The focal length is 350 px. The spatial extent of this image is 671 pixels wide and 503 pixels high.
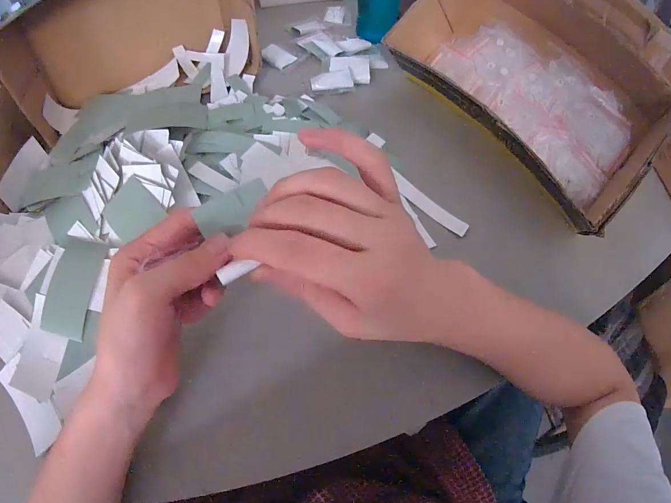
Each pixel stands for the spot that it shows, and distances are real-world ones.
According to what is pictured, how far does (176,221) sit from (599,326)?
1.386 feet

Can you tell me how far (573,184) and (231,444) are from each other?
43.5 cm

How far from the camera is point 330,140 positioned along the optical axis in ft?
0.610

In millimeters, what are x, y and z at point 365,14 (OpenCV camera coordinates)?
(54, -355, 438)

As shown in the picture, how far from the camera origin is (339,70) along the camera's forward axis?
41.1 cm

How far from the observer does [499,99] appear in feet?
1.207

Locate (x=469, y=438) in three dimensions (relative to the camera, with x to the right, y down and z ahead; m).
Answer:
(0.195, 0.256, 0.415)

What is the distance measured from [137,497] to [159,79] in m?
0.495

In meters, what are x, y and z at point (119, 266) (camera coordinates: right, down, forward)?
(-0.129, 0.008, 0.181)

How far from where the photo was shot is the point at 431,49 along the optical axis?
396mm

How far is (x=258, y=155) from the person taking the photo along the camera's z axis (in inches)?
13.09

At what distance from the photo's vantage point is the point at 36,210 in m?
0.291

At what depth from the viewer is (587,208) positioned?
1.069 feet

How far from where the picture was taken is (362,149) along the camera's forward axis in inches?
7.47

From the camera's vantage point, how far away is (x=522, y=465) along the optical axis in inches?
15.28
